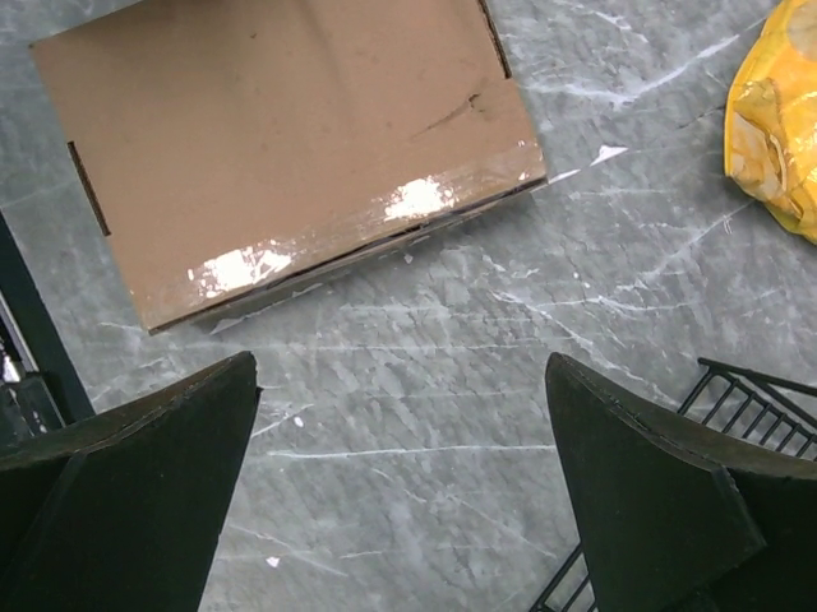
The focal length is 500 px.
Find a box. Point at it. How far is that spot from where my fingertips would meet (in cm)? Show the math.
Where the fingertips would meet: at (399, 365), depth: about 14.9 cm
Box: at (259, 143), depth: about 29.4 cm
Ahead = object depth - fingertip depth = 29.4 - 14.9 = 14.5 cm
Right of the fingertips: about -8.8 cm
Down from the fingertips: about -11.2 cm
Distance = sqrt(ahead^2 + right^2 + down^2) = sqrt(14.5^2 + (-8.8)^2 + (-11.2)^2) = 20.3 cm
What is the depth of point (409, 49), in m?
0.293
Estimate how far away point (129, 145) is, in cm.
29.3
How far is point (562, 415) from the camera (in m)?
0.135
